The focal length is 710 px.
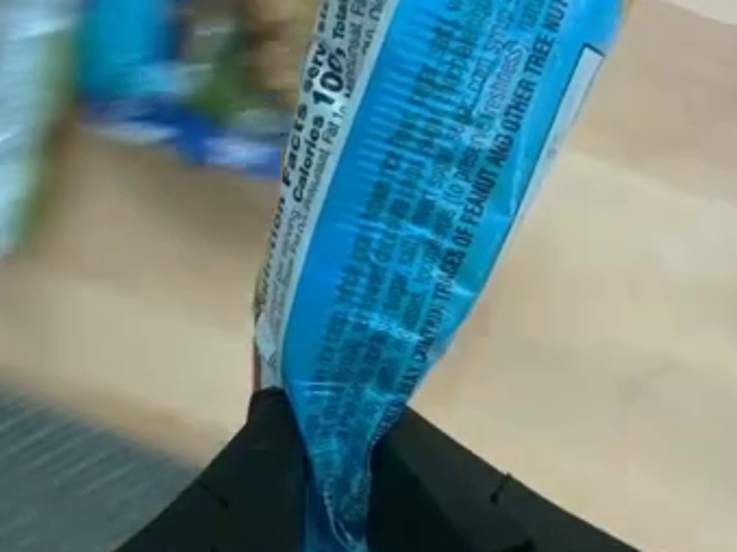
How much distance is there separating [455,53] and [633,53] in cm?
14.5

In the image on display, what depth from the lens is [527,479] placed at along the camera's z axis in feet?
0.73

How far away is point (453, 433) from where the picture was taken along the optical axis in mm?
222

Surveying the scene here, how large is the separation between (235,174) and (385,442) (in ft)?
0.46

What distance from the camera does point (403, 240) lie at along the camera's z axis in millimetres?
84

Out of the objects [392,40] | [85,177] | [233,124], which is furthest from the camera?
[85,177]

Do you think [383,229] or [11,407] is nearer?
[383,229]

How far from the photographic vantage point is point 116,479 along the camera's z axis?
0.738 ft

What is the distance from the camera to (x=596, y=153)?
0.685ft

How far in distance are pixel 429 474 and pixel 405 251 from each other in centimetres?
2.5

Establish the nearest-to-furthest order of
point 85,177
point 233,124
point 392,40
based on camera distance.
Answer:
point 392,40 < point 233,124 < point 85,177

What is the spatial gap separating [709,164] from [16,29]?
0.632 feet

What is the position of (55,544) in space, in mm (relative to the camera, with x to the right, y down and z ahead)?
(-108, 93, 229)

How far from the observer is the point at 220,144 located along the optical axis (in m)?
0.19

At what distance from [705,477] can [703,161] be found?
0.304 feet

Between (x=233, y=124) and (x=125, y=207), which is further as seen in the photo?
(x=125, y=207)

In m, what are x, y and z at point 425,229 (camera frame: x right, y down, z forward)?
(0.006, -0.005, 0.084)

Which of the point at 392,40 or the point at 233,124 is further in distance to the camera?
the point at 233,124

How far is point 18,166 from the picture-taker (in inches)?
7.52

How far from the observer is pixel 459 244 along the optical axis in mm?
85

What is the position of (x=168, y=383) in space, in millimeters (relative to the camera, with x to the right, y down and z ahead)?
(-64, 34, 221)

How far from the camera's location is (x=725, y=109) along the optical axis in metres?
0.21

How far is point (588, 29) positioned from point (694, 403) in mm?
168
